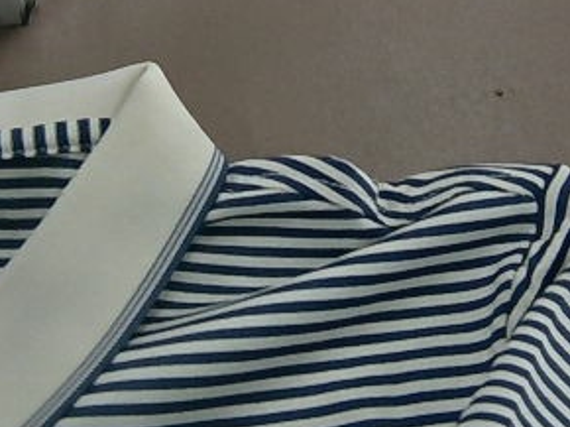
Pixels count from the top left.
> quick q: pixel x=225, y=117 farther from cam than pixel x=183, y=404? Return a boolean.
true
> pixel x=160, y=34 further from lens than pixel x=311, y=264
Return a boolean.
true
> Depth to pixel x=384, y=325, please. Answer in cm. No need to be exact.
27 centimeters
